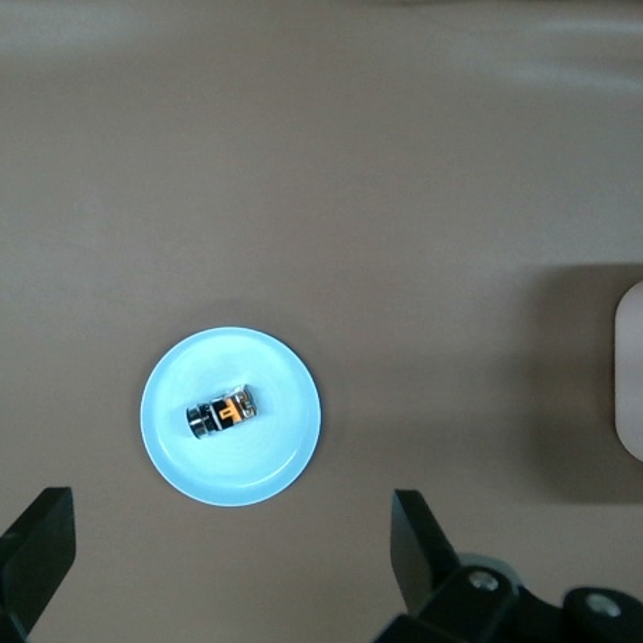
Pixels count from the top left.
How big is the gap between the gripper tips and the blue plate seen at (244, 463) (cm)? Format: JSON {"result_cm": 42}
